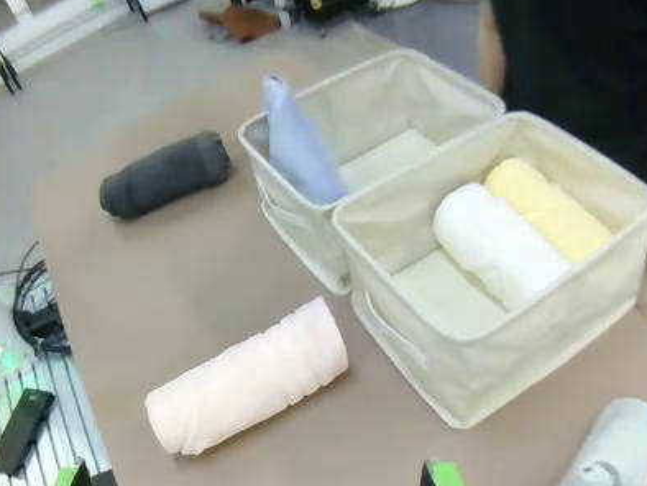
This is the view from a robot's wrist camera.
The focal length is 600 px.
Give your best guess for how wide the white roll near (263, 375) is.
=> Close to 83 mm.
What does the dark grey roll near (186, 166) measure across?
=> Probably around 79 mm.
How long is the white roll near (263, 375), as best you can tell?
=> I make the white roll near (263, 375) about 211 mm.
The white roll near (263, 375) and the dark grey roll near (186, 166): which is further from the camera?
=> The dark grey roll.
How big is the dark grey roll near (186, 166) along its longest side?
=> That's around 206 mm.
